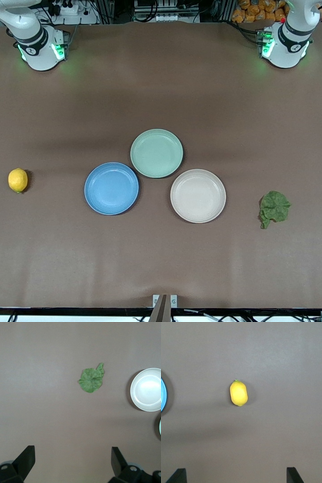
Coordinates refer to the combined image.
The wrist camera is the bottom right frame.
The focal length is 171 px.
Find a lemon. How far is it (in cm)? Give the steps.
Pixel: (238, 393)
Opposite edges: (236, 379), (240, 406)
Apparent span = sqrt((240 - 236)^2 + (406 - 379)^2) = 27 px
Real span: about 9.0 cm
Distance from the camera = focal length * real span / apparent span = 171 * 9.0 / 27 = 57.0 cm
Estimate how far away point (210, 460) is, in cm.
66.9
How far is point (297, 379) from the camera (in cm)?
62.1
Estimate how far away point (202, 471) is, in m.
0.68
